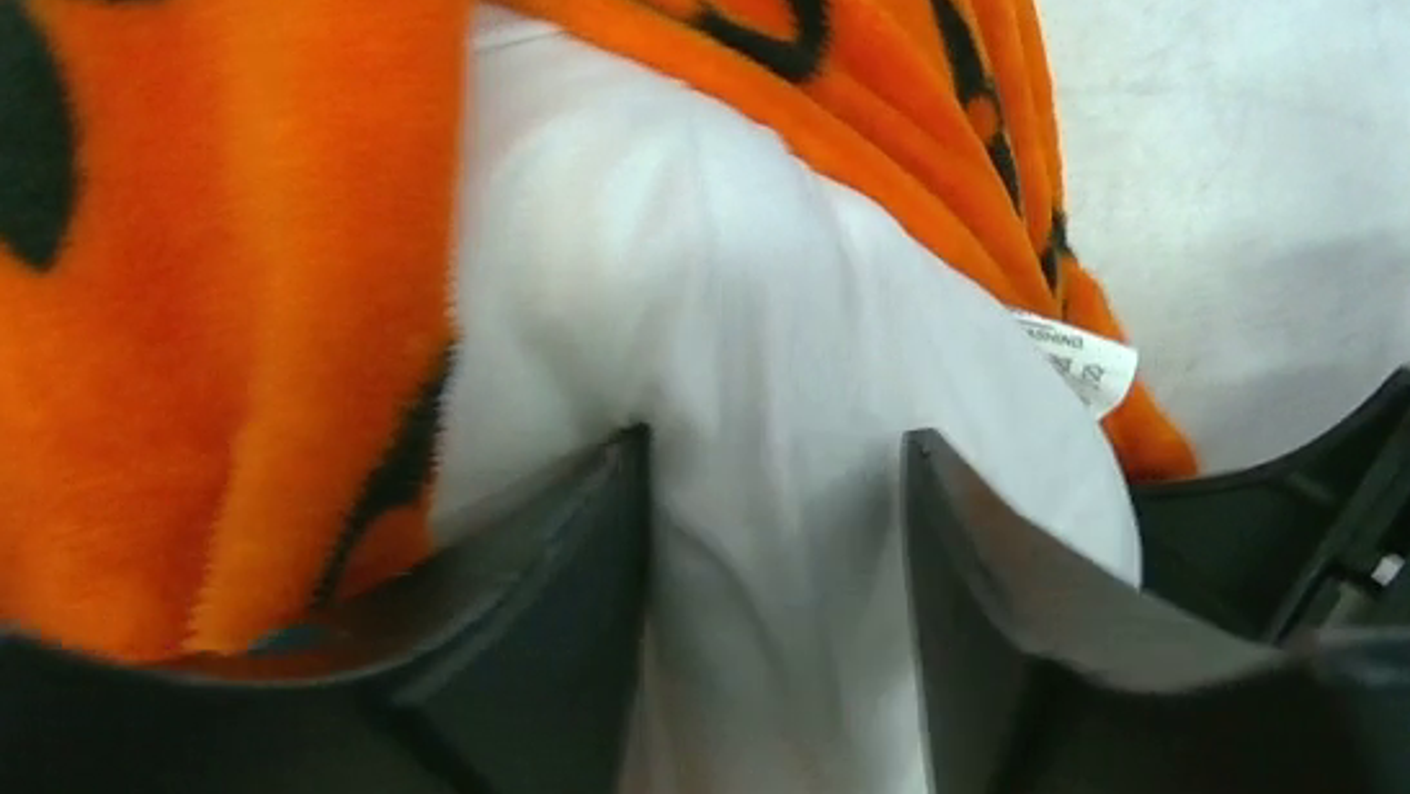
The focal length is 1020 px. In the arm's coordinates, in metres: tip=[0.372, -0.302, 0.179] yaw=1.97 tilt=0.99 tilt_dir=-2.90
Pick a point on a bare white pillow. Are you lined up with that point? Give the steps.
Bare white pillow: pixel (751, 349)
Where the gripper would land if it went straight down: (785, 447)
Error right in the image ≈ -0.008 m
Error up in the image ≈ 0.013 m
Image right, in the arm's axes = (cos(yaw), sin(yaw)) = (cos(1.97), sin(1.97)) = (-0.389, 0.921)
Image up, in the arm's axes = (-sin(yaw), cos(yaw)) = (-0.921, -0.389)
Move = error right × image right + error up × image up = -0.008 × (-0.389, 0.921) + 0.013 × (-0.921, -0.389) = (-0.009, -0.012) m
Goal = tip + move = (0.372, -0.302) + (-0.009, -0.012) = (0.363, -0.314) m
Distance to move = √((-0.009)² + (-0.012)²) = 0.015 m
Lined up (within 0.02 m)? 0.015 < 0.02, so yes
